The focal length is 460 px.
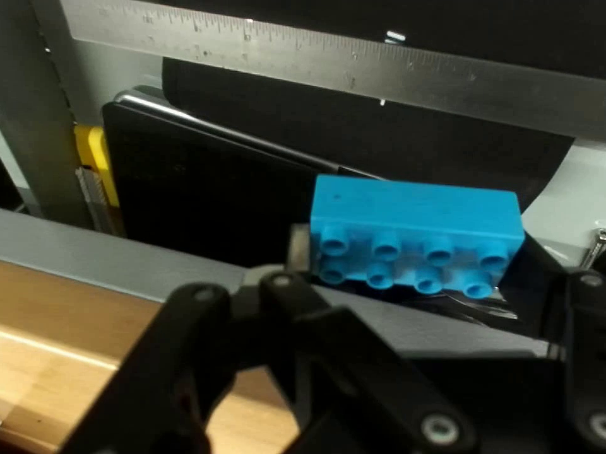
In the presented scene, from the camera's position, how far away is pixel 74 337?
22.0 cm

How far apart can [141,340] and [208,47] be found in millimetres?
159

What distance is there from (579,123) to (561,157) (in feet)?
0.111

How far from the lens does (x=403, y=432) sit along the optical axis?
6.7 cm

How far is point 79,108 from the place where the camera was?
314 millimetres

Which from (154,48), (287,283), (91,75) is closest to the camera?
(287,283)

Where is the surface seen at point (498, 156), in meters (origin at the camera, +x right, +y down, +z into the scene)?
(0.095, -0.034, 0.220)

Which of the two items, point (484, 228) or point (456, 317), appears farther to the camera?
point (456, 317)

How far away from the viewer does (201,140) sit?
0.895 ft

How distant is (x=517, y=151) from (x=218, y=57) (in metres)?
0.147

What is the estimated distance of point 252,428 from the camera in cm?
20.7

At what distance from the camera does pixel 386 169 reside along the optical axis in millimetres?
248

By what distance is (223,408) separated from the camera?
0.206 m

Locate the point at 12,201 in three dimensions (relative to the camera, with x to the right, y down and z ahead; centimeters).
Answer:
(-19.0, -1.7, 31.4)

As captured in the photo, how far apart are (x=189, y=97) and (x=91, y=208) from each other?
0.149m

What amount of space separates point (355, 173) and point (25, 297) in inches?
7.03

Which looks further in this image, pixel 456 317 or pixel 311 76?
pixel 456 317

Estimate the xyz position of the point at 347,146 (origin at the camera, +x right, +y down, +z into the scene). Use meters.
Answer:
(0.024, -0.043, 0.245)

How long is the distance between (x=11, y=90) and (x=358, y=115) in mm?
206

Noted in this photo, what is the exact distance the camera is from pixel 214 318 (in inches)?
4.14

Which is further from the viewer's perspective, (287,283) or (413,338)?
(413,338)

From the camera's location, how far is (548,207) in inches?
10.46

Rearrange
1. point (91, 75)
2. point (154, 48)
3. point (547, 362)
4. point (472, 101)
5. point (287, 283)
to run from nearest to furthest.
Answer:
point (547, 362)
point (287, 283)
point (472, 101)
point (154, 48)
point (91, 75)
